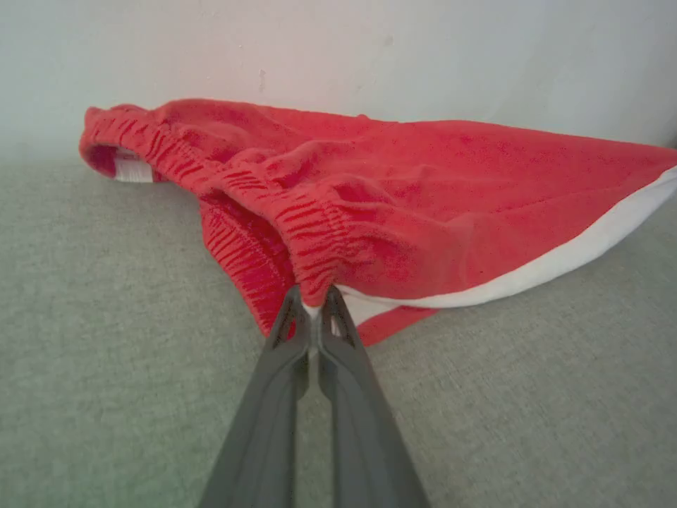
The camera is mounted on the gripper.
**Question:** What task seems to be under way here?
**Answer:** The gripper seems to be grasping a piece of cloth, perhaps to move, spread or fold it.

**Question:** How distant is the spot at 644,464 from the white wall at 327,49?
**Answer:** Approx. 15.4 in.

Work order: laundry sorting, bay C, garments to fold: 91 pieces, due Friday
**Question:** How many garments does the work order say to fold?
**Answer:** 91 pieces

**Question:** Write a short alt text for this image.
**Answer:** A gripper holding the edge of crumpled red and white fabric on a grey-green surface.

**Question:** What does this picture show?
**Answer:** A dark two-fingered gripper is at the gathered edge of a piece of red fabric with a white band, lying on a grey-green surface in front of a pale wall.

